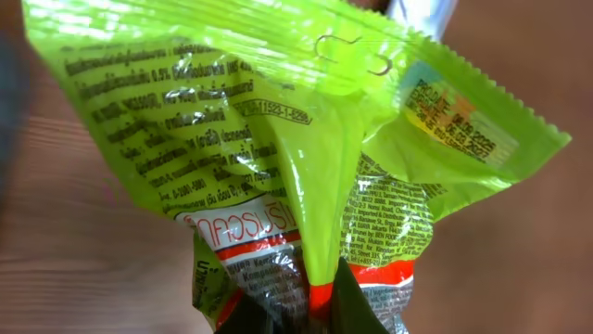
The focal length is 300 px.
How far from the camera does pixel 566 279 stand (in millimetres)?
646

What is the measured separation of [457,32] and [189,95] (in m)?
0.643

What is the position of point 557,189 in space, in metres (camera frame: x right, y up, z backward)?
(0.565, -0.047, -0.648)

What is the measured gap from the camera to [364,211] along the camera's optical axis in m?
0.096

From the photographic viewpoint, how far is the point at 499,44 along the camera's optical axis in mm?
607

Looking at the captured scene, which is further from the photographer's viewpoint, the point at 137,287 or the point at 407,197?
the point at 137,287

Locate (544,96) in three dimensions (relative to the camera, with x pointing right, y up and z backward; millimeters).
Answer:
(535, 154, -645)

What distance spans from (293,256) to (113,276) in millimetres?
394

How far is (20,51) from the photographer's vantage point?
350mm

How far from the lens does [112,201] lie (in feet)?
1.230

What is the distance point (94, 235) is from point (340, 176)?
15.61 inches

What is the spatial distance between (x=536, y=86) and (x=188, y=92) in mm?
794

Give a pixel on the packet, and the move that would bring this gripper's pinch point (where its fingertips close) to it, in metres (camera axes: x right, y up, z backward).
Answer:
[277,139], offset (-0.004, 0.041, 0.022)

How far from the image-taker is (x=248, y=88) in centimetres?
7.7

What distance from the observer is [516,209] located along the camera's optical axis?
605 millimetres

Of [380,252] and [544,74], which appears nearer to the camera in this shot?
[380,252]

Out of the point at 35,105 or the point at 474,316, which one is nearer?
the point at 35,105

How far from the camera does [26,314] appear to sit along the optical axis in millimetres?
343
